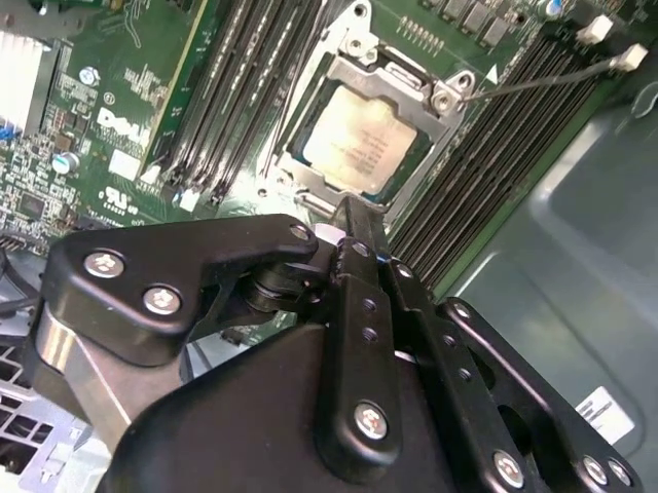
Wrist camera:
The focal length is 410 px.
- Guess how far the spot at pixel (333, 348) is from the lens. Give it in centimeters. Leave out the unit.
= 7.6
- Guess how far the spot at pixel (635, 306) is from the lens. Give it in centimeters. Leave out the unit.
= 13.7
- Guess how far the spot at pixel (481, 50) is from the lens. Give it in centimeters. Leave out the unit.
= 18.1
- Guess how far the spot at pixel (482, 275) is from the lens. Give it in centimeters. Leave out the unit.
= 22.0
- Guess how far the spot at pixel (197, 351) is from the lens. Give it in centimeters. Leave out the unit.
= 27.2
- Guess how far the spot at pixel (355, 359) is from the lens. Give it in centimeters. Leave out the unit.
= 7.3
